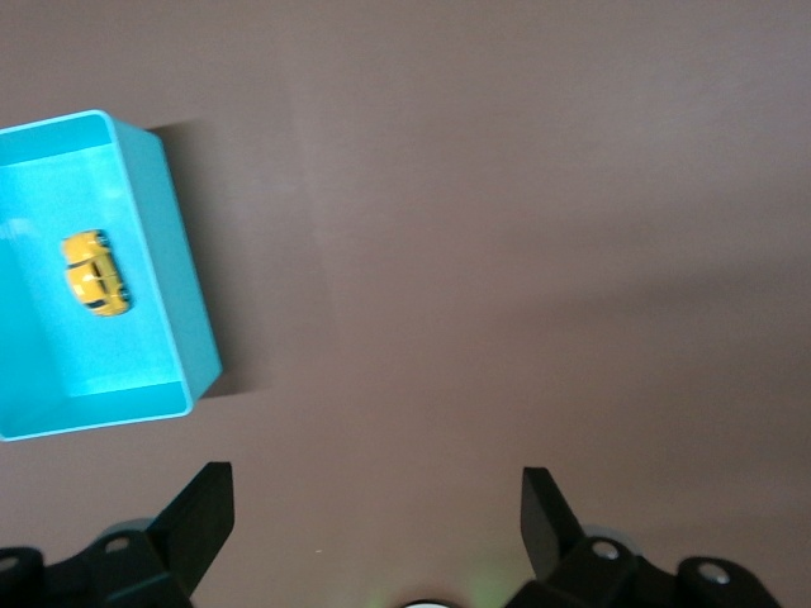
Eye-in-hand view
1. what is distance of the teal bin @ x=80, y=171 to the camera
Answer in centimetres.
58.2 centimetres
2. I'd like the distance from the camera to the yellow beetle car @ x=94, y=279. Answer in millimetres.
574 millimetres
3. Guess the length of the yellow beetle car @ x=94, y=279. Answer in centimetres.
10.4 centimetres
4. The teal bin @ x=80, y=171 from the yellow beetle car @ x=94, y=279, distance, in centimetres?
13.1 centimetres
